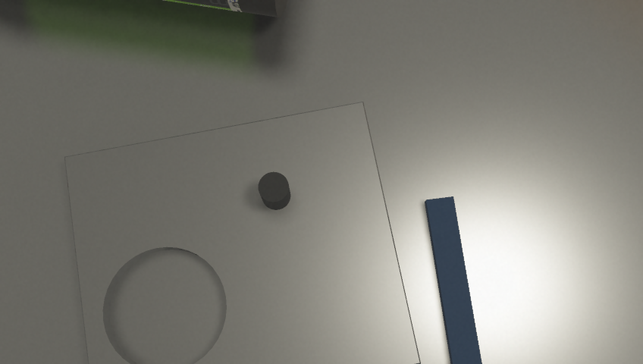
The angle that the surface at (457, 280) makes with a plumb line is 90°.
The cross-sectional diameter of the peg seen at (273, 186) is 1.2 centimetres.
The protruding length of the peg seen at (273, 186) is 1.7 centimetres.
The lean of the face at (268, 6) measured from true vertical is 1°.
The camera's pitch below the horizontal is 77°.
